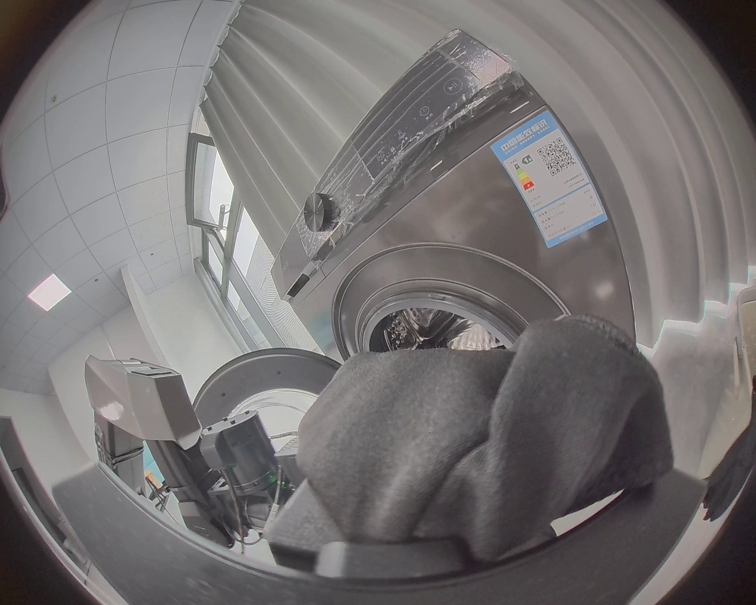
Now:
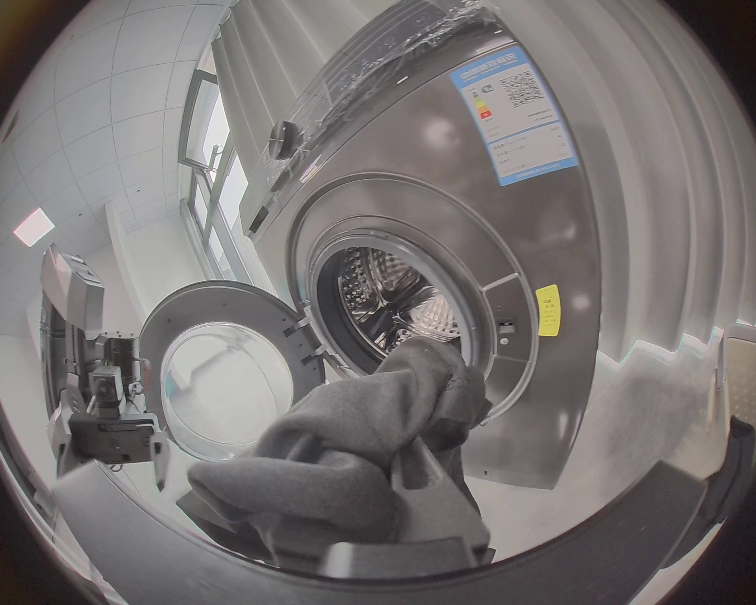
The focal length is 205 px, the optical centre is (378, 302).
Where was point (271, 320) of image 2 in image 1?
[324, 379]
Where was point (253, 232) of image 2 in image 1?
[292, 296]
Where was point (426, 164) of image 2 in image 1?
[477, 234]
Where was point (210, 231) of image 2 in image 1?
[227, 286]
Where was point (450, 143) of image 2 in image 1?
[498, 214]
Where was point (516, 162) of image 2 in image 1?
[558, 225]
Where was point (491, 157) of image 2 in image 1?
[536, 224]
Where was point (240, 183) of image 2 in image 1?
[252, 238]
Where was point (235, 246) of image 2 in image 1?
[253, 294]
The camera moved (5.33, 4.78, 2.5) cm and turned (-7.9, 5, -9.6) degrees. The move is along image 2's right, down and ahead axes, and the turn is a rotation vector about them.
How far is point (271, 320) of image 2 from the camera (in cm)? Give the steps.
Same point in image 1: (324, 379)
Lens distortion: too large to triangulate
Depth ≈ 39.7 cm
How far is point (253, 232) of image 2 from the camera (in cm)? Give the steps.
Same point in image 1: (292, 296)
Lens distortion: too large to triangulate
Depth ≈ 41.5 cm
